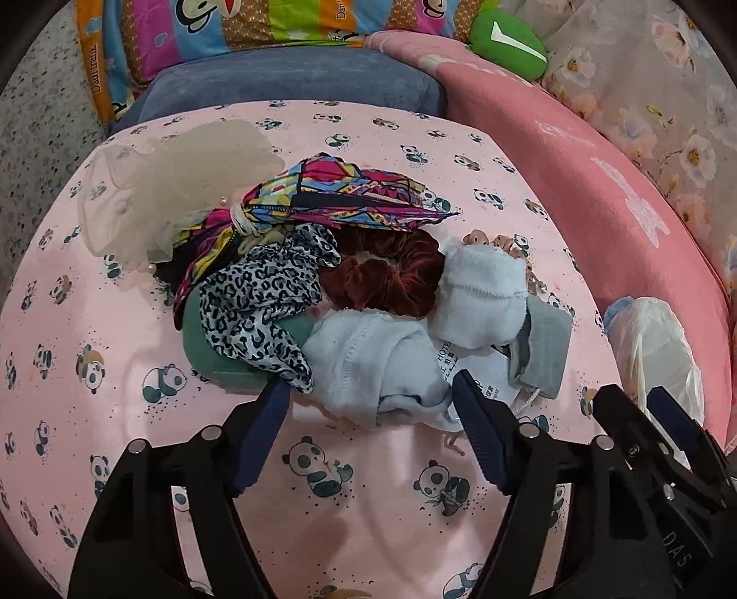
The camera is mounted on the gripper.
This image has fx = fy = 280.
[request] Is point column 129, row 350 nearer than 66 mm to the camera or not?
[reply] No
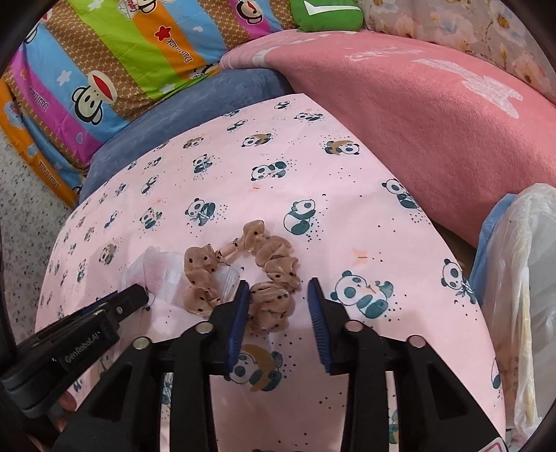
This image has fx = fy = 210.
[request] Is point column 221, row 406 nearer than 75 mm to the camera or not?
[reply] No
